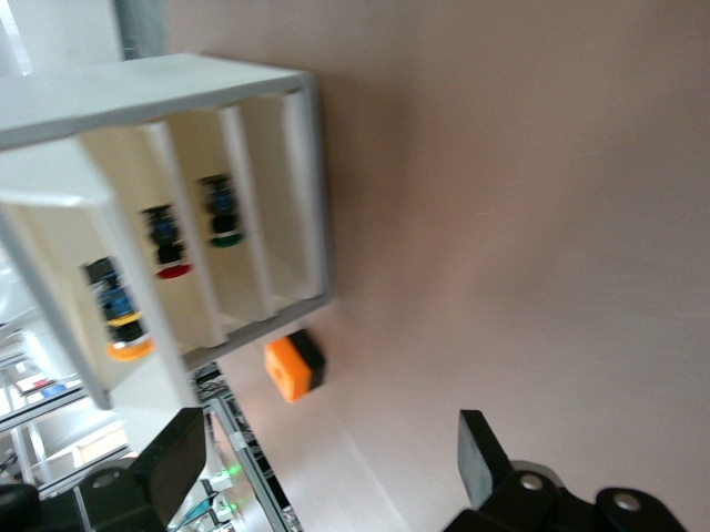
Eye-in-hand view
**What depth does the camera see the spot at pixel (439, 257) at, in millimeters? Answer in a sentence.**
The camera is separated from the spot at pixel (439, 257) by 368 mm.

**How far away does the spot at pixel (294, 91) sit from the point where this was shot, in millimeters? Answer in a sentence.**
The spot at pixel (294, 91) lies at roughly 415 mm from the camera.

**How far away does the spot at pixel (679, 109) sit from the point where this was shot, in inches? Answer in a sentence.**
The range from the camera to the spot at pixel (679, 109) is 8 in.

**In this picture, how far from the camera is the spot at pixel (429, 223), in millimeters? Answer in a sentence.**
The camera is separated from the spot at pixel (429, 223) by 363 mm.

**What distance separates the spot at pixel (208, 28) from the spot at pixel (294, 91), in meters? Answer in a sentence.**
The 3D distance between the spot at pixel (208, 28) and the spot at pixel (294, 91) comes to 0.28 m.

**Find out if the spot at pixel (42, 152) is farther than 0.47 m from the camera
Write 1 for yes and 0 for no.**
0

